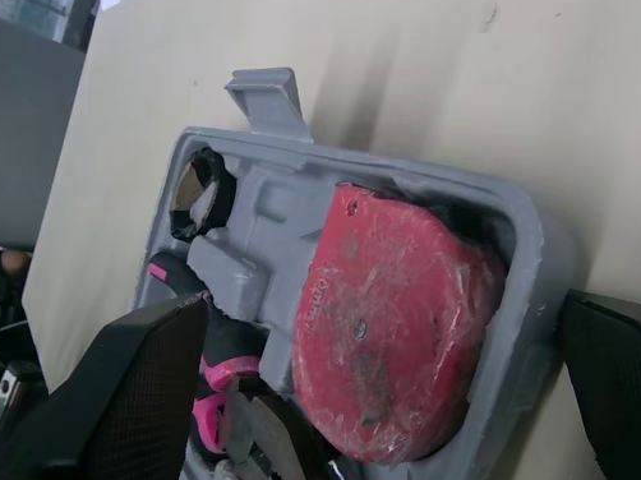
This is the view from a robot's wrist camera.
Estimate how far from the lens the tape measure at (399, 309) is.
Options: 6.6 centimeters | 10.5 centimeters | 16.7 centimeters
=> 10.5 centimeters
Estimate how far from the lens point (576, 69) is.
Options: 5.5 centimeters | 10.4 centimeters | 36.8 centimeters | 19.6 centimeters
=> 10.4 centimeters
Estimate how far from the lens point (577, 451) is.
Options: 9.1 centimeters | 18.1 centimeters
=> 9.1 centimeters
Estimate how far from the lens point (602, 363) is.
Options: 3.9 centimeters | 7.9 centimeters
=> 7.9 centimeters
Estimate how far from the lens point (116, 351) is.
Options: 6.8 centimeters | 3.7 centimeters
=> 6.8 centimeters
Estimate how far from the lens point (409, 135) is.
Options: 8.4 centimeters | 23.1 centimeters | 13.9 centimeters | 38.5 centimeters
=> 13.9 centimeters
